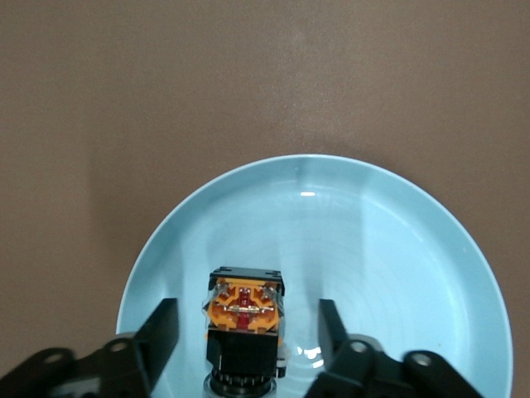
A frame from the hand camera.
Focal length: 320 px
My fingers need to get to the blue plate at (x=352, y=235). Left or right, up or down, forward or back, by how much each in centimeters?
5.4 centimetres right, then 4.5 centimetres up, then 0.5 centimetres forward.
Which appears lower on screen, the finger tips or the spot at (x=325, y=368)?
The spot at (x=325, y=368).
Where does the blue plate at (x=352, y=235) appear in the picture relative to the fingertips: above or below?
Above.
